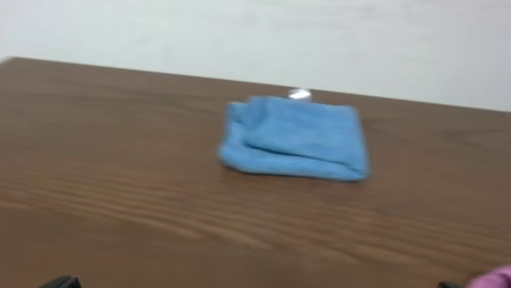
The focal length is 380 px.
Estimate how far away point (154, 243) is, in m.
0.320
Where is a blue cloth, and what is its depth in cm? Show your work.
Position in the image: (293, 137)
Edges: (227, 132), (363, 143)
Apparent size = √((363 - 227)² + (143 - 132)²) = 136 px
True size ≈ 15.6 cm
Distance = focal length · true size / apparent size = 380 · 15.6 / 136 = 43.6 cm
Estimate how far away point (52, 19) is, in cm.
65.3
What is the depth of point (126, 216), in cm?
34.7
